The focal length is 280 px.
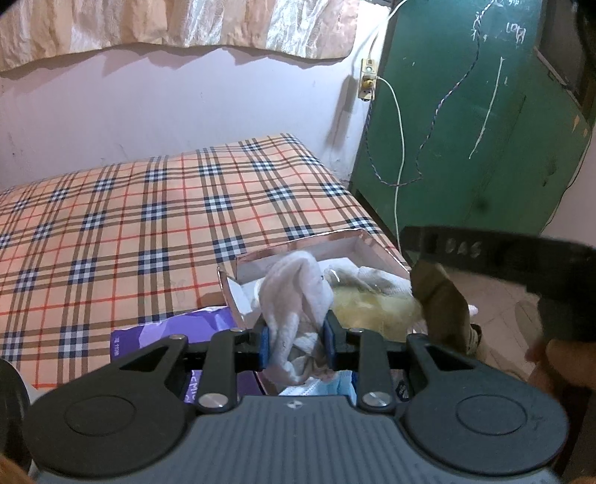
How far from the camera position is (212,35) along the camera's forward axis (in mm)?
623

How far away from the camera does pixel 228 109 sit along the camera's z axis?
33.42 inches

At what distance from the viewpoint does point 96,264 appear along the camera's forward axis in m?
0.277

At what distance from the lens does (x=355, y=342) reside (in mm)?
102

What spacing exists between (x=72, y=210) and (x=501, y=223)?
91.1cm

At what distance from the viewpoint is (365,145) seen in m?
1.064

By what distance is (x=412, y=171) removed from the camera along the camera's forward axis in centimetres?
83.5

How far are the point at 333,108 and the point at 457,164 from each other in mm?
545

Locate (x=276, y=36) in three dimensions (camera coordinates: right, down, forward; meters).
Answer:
(-0.070, -0.707, 0.693)

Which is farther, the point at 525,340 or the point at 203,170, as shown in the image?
the point at 525,340

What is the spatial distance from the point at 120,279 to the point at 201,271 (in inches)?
3.91

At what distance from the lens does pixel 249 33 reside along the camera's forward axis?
0.663 m

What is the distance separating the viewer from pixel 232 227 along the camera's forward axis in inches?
14.37

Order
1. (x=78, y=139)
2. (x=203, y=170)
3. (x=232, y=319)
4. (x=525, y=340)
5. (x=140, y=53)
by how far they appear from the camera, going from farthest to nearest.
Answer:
(x=525, y=340)
(x=78, y=139)
(x=140, y=53)
(x=203, y=170)
(x=232, y=319)

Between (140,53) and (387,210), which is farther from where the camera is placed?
(387,210)

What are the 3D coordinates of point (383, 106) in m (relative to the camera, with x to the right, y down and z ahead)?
(0.322, -0.555, 0.902)

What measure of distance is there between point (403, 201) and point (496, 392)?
0.938 metres

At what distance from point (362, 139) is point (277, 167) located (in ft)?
2.442

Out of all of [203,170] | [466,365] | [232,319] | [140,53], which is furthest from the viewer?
[140,53]

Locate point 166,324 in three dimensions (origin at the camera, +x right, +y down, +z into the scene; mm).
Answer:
(-89, 47, 169)

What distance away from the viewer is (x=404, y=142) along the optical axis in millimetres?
842

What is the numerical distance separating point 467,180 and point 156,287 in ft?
2.464
